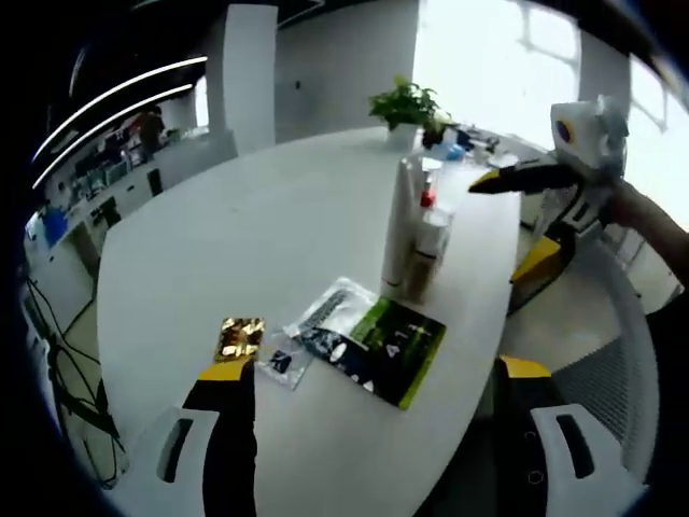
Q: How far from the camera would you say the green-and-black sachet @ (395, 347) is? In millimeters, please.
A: approx. 242 millimeters
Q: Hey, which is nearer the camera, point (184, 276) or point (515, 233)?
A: point (184, 276)
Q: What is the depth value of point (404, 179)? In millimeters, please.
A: approx. 183 millimeters
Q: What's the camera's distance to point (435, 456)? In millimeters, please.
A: approx. 150 millimeters
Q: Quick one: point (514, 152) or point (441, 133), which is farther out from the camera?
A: point (514, 152)
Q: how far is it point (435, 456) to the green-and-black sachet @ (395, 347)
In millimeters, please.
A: approx. 131 millimeters
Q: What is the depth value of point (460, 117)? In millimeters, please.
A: approx. 1778 millimeters
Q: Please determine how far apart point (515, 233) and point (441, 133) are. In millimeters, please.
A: approx. 759 millimeters
